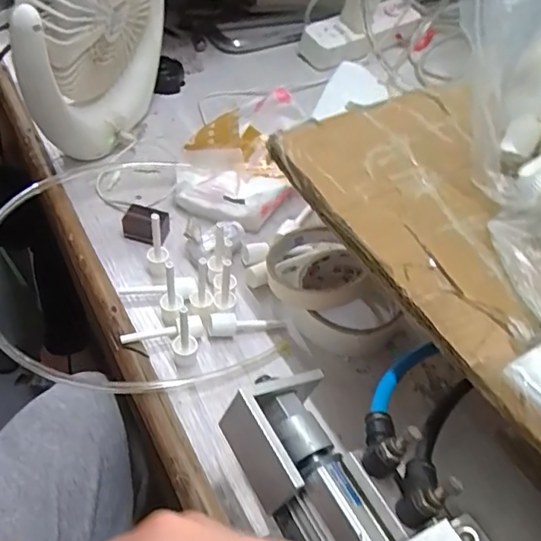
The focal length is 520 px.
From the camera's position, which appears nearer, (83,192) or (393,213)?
(393,213)

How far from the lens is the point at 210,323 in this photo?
1.353 feet

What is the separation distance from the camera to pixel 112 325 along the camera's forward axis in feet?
1.33

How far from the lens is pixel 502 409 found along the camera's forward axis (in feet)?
0.80

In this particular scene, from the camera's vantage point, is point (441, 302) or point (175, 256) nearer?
point (441, 302)

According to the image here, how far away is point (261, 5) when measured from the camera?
0.79 meters

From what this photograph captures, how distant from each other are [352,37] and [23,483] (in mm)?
620

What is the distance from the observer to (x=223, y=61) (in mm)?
695

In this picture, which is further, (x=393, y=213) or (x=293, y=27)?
(x=293, y=27)

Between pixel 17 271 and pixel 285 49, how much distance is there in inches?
35.23

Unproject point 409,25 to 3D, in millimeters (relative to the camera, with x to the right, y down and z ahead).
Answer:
(169, -309, 744)

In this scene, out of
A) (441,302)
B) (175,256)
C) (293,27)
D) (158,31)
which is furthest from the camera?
(293,27)

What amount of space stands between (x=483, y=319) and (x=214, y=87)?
0.49 metres

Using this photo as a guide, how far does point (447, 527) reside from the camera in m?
0.23

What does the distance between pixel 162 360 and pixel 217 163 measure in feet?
0.72

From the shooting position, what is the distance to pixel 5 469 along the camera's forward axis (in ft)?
1.20

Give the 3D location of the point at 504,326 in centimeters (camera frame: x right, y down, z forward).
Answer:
(11.1, 2.9, 27.3)

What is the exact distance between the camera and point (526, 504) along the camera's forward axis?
304mm

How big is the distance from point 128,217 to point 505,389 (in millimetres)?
336

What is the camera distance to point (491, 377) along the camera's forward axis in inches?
9.94

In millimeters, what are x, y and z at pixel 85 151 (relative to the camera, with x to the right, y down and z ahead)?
(-199, -126, 544)

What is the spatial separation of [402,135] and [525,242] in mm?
114

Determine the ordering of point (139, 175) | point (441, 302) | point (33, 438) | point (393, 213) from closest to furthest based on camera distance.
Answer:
point (441, 302)
point (393, 213)
point (33, 438)
point (139, 175)
